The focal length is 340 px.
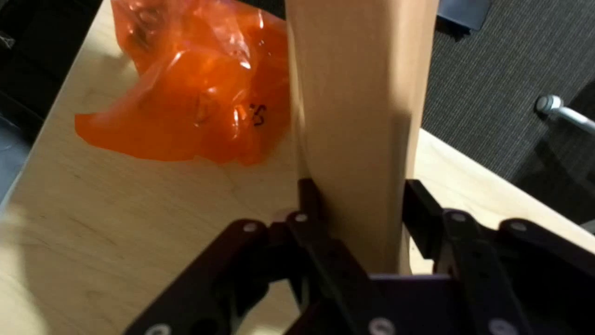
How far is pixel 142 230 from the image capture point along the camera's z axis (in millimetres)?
244

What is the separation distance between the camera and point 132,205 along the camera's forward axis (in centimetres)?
24.2

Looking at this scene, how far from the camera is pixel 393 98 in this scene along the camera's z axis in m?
0.124

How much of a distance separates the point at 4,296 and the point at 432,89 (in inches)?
38.28

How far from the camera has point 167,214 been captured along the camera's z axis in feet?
0.795

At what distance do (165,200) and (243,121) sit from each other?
0.269 ft

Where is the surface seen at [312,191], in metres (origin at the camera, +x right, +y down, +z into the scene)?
(0.006, 0.010, 0.150)

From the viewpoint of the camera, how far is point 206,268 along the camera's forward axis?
0.318 ft

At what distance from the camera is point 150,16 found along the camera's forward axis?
0.218m

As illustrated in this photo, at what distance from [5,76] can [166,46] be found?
0.804m

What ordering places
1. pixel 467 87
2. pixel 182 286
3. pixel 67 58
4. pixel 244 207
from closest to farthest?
pixel 182 286
pixel 244 207
pixel 67 58
pixel 467 87

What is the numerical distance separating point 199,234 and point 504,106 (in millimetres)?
990

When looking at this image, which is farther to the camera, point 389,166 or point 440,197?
point 440,197

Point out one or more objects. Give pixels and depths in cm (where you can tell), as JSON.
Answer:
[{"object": "orange plastic bag", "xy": [200, 102], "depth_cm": 20.4}, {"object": "case", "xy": [346, 93]}]

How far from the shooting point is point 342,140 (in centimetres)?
14.3

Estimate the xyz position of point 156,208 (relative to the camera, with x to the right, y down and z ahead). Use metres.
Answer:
(-0.101, 0.028, 0.242)

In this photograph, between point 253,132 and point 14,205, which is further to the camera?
point 14,205

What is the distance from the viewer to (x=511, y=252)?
11.5cm
